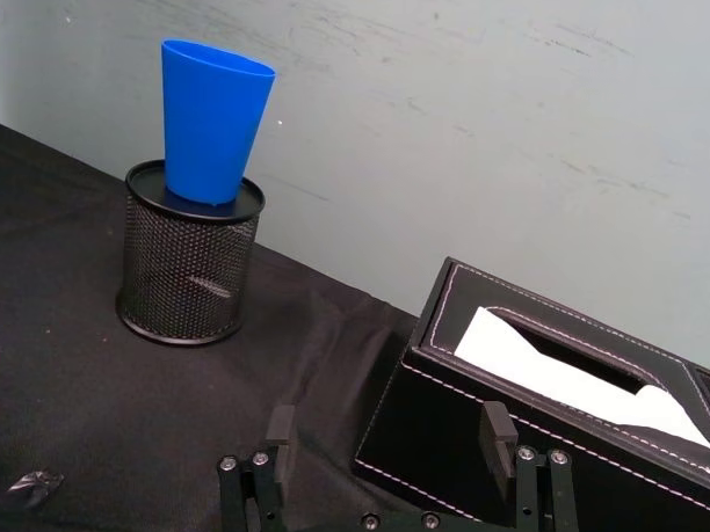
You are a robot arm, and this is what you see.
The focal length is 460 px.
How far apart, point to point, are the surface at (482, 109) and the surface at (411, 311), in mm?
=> 336 millimeters
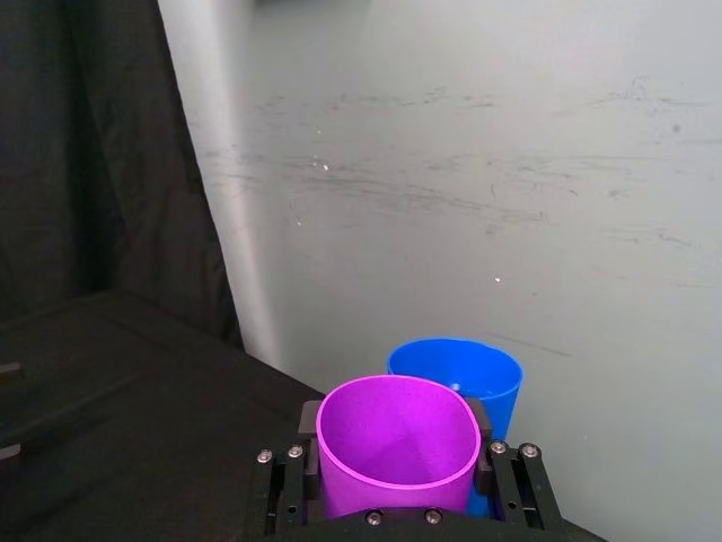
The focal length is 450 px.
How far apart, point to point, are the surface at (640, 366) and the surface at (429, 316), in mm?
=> 302 millimeters
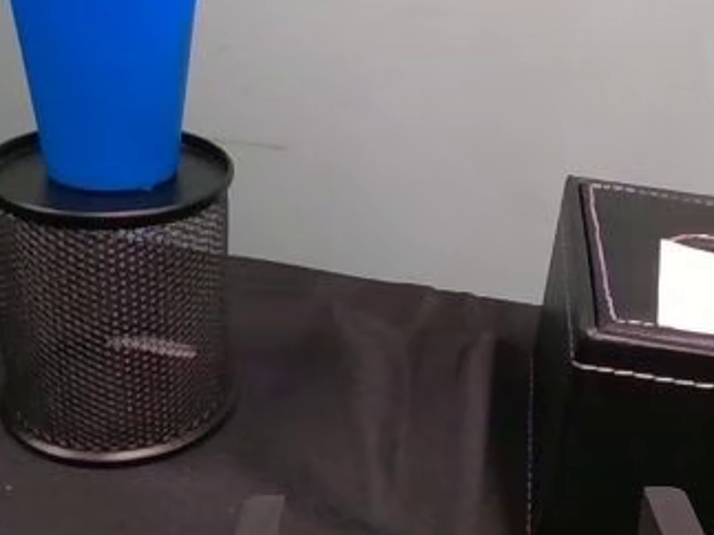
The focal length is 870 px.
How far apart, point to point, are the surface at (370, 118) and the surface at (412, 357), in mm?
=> 373 millimeters
